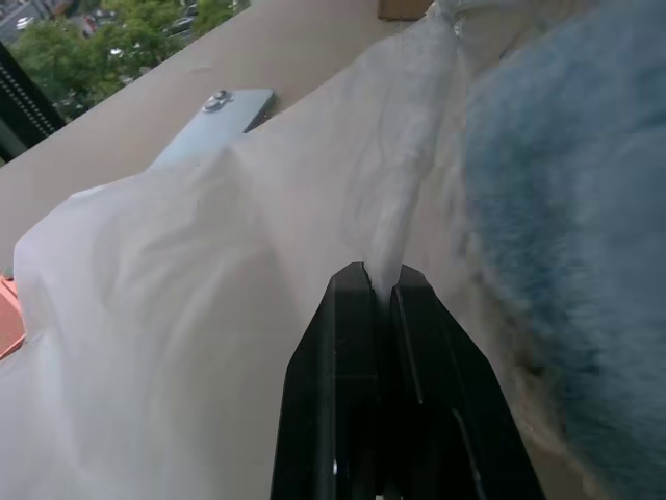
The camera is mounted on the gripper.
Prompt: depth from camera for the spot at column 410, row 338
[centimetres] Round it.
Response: 7 cm

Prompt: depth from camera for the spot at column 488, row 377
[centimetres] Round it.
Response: 6 cm

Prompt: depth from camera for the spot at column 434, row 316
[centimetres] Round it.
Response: 7 cm

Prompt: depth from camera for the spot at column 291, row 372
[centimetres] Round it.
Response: 7 cm

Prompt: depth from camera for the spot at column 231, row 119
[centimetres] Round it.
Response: 38 cm

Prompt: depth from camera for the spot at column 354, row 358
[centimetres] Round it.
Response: 6 cm

